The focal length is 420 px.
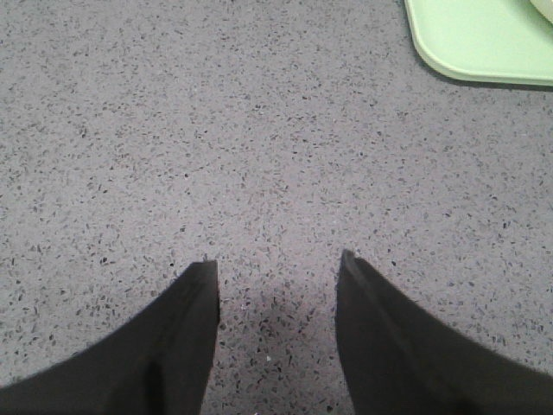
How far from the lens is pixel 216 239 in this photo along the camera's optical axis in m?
0.223

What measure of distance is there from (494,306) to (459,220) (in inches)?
1.93

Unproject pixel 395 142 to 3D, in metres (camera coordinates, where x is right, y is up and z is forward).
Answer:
(0.074, 0.029, 0.265)

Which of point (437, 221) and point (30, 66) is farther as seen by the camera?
point (30, 66)

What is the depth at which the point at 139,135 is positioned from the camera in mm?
249

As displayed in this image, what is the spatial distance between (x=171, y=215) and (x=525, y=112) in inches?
9.47

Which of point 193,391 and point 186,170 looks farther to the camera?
point 186,170

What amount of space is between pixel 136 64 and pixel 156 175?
86 mm

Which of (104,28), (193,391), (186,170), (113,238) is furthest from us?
(104,28)

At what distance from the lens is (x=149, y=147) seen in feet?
0.806

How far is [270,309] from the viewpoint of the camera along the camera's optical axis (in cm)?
20.8

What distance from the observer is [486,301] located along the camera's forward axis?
0.221m

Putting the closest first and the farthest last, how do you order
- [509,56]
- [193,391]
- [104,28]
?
1. [193,391]
2. [104,28]
3. [509,56]

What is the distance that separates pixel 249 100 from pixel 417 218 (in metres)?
0.125

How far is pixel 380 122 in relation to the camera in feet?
0.890

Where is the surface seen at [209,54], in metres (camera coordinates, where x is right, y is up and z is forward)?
(-0.045, 0.090, 0.285)

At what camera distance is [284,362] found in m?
0.197

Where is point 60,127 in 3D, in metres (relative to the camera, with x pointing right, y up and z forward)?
(-0.125, 0.035, 0.247)

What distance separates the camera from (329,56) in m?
0.295

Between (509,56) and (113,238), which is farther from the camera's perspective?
(509,56)

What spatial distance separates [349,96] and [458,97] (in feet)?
0.247

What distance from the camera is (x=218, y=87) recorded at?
272 millimetres

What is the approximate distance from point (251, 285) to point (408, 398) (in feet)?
0.480
